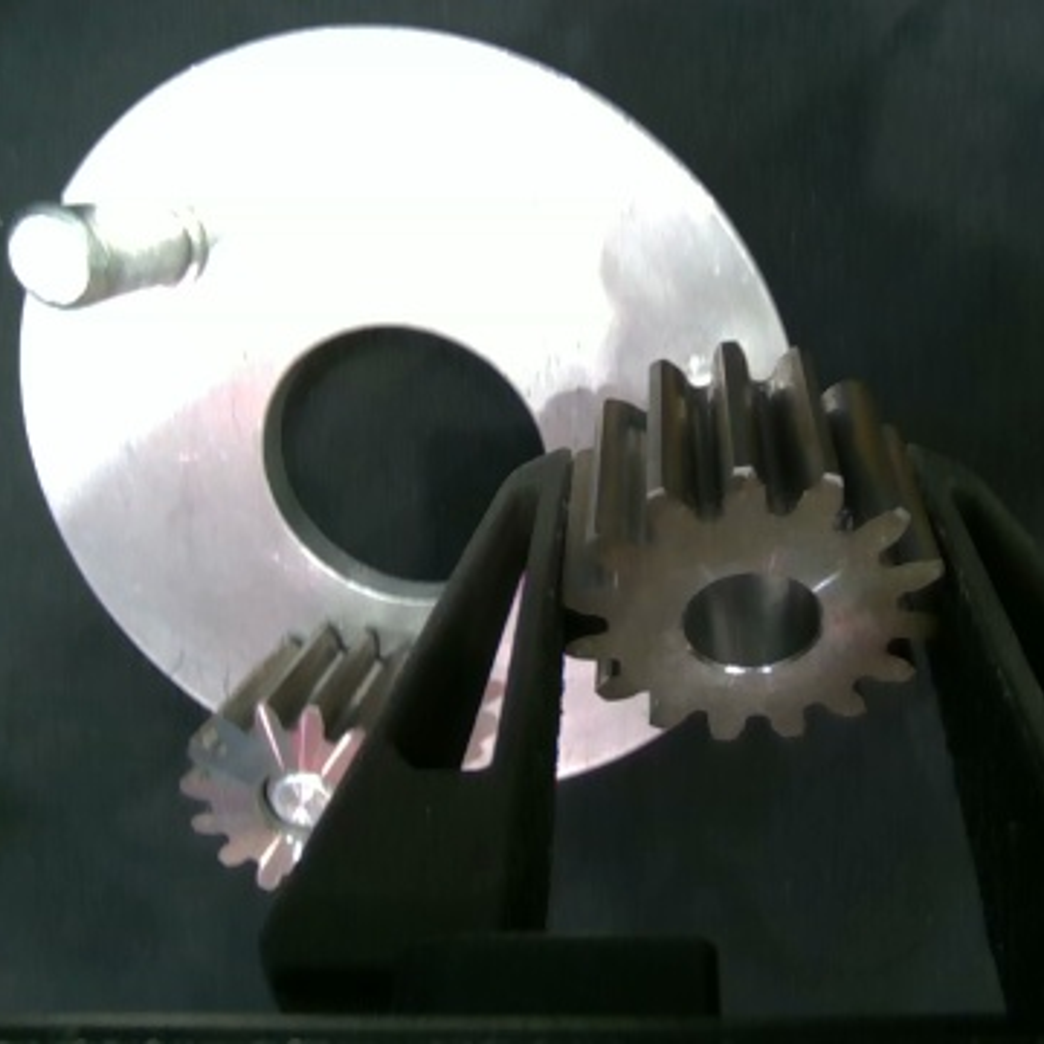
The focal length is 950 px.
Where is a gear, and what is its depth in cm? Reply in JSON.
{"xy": [740, 590], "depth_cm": 10.6}
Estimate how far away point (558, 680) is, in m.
0.10
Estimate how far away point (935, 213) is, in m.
0.15
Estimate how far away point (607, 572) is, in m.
0.10
